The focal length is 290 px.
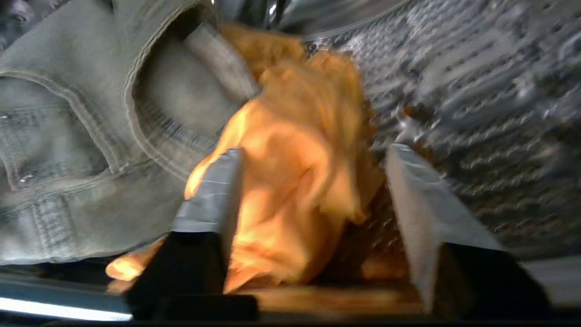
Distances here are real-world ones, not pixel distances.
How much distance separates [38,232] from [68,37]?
145mm

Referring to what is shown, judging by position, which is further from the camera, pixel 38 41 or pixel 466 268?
pixel 38 41

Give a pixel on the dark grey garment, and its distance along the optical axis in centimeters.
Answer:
(67, 159), 18.2 centimeters

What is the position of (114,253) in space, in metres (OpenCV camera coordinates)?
(-0.110, 0.055, 0.177)

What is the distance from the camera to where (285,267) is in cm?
17.1

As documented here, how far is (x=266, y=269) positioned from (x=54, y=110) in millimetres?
172

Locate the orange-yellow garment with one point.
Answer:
(295, 182)

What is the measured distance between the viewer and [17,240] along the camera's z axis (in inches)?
6.27

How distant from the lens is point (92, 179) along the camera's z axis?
183mm

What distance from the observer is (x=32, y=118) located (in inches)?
7.17

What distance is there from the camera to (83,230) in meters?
0.172

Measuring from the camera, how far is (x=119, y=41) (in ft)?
0.706

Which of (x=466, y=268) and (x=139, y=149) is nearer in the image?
(x=466, y=268)

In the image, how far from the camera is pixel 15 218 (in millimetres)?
161

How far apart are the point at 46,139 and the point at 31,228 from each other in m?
0.056

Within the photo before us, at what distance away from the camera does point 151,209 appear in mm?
193

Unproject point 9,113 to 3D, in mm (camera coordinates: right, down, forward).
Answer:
(-177, -31, 179)

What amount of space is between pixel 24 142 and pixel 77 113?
0.108ft
